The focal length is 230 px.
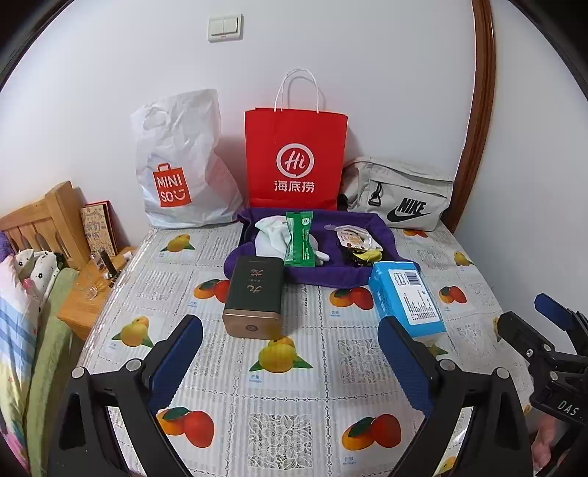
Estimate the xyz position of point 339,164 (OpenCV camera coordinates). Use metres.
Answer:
(0.115, -0.213, 0.492)

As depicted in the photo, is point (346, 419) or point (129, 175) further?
point (129, 175)

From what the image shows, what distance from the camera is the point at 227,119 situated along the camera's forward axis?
1.681 feet

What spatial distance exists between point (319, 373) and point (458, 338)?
0.912ft

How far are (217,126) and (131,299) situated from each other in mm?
392

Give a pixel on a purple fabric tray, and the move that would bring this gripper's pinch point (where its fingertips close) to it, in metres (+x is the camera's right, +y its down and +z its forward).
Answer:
[330, 276], offset (0.072, 0.005, 0.266)

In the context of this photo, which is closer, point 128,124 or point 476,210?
point 128,124

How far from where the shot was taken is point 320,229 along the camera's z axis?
1.793ft

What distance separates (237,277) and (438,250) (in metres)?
0.528

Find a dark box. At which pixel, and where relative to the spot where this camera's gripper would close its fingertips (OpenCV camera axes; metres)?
(254, 297), offset (-0.051, 0.025, 0.178)

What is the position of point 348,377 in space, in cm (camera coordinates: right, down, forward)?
(8.2, 17.6, 28.1)

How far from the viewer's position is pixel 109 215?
0.640 metres

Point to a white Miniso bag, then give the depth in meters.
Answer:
(183,165), 0.396 meters

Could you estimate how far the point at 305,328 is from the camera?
0.346m

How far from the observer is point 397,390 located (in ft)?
0.854

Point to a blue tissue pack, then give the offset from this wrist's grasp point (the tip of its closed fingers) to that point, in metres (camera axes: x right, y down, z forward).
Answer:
(404,297), offset (0.181, 0.034, 0.193)

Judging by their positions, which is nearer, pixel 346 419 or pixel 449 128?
pixel 346 419

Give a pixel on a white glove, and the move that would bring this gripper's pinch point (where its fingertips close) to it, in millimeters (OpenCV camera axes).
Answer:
(266, 239), offset (-47, -65, 306)

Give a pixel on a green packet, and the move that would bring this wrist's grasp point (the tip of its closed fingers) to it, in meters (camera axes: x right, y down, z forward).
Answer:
(300, 239), offset (0.019, -0.064, 0.295)

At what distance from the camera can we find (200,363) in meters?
0.282

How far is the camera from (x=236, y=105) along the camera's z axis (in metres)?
0.490

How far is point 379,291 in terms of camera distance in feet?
1.184

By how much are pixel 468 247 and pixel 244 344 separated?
812 mm
